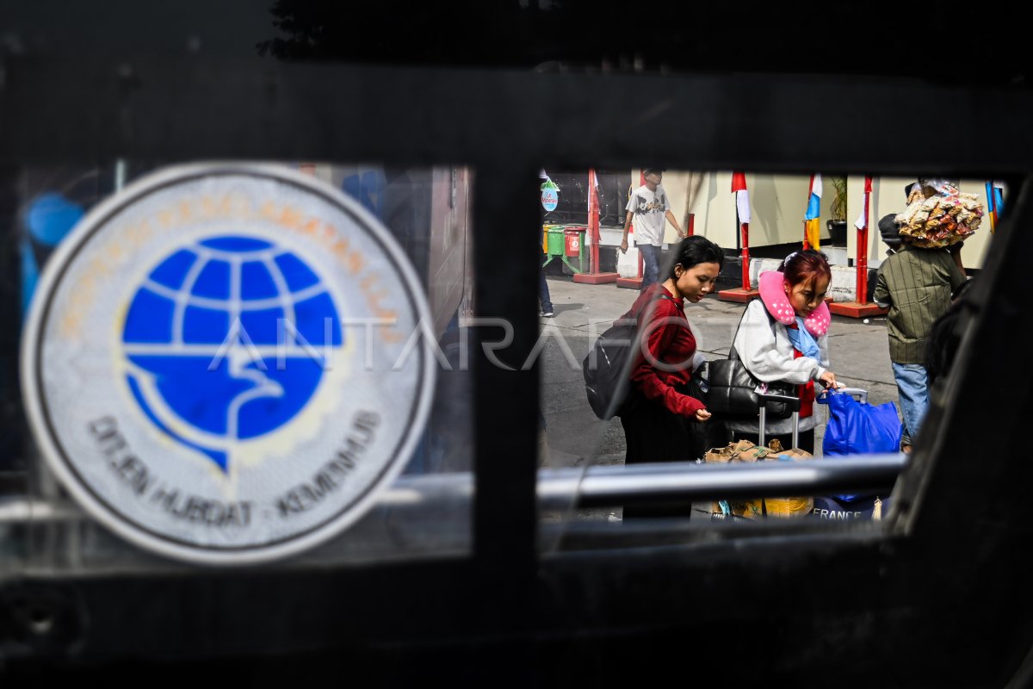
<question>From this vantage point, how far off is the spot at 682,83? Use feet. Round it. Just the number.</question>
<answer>11</answer>
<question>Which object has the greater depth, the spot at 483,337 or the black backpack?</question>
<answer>black backpack</answer>
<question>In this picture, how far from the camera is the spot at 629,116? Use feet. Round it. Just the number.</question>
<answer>11</answer>
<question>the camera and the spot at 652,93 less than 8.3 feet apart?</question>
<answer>No</answer>
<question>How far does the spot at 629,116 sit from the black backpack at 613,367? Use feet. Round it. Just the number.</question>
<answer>4</answer>
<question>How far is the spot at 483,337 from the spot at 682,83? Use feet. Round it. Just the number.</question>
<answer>2</answer>
